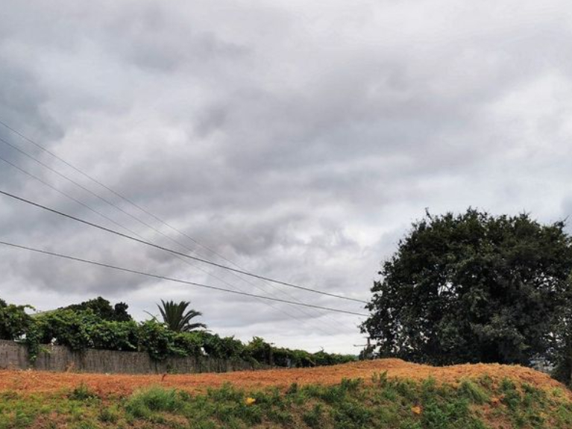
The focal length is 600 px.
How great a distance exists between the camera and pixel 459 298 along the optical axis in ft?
121

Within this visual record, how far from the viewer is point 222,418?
14.3 m

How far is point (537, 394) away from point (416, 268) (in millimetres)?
16841

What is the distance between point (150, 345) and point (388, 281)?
17.2 metres

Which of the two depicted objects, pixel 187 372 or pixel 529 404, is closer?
pixel 529 404

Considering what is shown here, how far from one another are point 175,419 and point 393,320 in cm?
2843

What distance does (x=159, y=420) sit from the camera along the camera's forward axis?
1332 centimetres

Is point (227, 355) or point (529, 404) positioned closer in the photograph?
point (529, 404)

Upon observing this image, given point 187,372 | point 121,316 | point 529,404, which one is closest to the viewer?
point 529,404

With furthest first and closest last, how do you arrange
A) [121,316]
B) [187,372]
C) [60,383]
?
[121,316] → [187,372] → [60,383]

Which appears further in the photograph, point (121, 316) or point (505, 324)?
point (121, 316)

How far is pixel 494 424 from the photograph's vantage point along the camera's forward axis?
19.5 metres

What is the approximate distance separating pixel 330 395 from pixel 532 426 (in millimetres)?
7959

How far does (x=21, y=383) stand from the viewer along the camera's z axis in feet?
56.0

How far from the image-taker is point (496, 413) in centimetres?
2026

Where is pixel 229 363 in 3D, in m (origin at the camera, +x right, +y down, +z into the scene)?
(-3.53, 9.34, 38.03)

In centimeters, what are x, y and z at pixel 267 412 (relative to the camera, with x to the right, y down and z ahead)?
(-46, 499, 1524)

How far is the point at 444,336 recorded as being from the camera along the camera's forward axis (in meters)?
35.2

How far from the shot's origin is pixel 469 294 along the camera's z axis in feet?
115

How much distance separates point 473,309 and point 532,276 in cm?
479

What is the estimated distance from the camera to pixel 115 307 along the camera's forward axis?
198 ft

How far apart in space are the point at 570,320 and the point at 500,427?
16.9m

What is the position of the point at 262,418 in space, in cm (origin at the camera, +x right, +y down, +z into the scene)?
(-58, 506, 1500)
